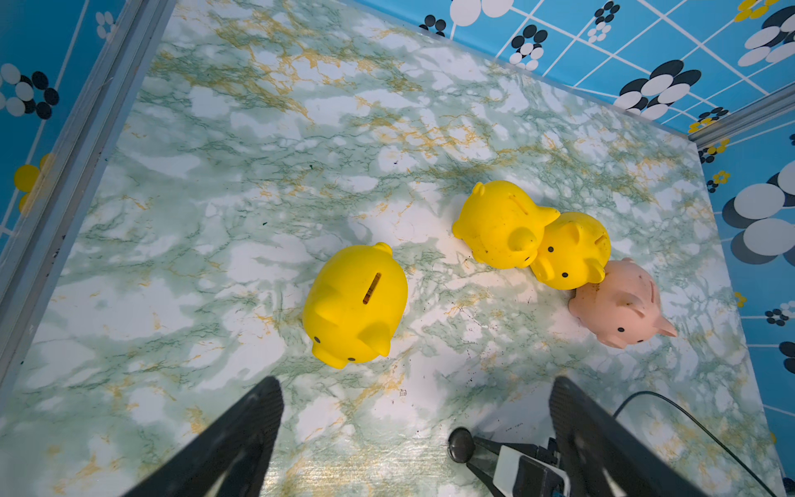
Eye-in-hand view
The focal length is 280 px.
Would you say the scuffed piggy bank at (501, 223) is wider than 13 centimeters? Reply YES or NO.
NO
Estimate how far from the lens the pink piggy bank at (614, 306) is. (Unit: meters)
0.380 meters
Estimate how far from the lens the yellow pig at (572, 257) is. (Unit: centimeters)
36.6 centimeters
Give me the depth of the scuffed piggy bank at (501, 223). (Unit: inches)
13.4 inches
